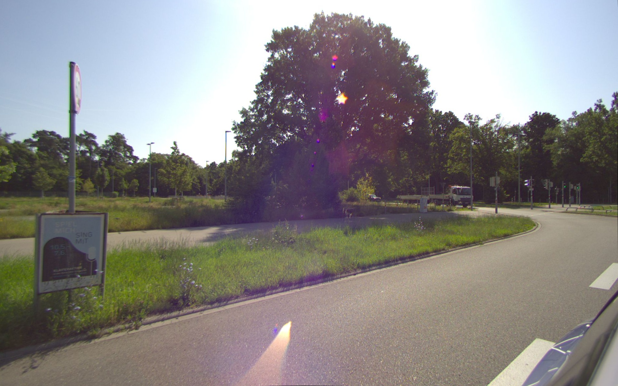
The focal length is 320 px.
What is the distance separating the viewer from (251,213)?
15.2 m

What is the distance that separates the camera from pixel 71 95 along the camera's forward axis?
12.4ft

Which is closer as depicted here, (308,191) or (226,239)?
(226,239)

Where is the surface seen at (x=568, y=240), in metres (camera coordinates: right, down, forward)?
(8.85, 1.64, 10.72)

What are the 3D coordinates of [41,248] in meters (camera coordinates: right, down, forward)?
(-2.91, 0.62, 3.52)

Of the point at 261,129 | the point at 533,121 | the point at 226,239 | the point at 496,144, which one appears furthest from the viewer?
the point at 533,121

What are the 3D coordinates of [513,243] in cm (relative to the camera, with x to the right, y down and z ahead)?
(656, 162, 1002)

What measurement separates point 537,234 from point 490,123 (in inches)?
1804

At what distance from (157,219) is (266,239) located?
21.9 feet

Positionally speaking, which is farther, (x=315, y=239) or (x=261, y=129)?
(x=261, y=129)

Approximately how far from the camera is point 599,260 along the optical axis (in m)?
7.28

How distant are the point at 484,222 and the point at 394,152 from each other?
22094 millimetres

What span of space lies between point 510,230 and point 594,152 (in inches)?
2426

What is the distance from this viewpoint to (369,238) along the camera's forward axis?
9.47 m

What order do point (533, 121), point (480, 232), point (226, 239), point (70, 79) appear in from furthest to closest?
point (533, 121)
point (480, 232)
point (226, 239)
point (70, 79)

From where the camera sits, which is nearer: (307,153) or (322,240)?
(322,240)

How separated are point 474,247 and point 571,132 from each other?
243ft

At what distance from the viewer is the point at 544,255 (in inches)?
310

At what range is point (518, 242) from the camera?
33.7 ft

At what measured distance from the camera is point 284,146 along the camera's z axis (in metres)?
30.6

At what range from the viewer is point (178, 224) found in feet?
41.0

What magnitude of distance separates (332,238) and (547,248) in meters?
5.99

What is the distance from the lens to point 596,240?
1059cm
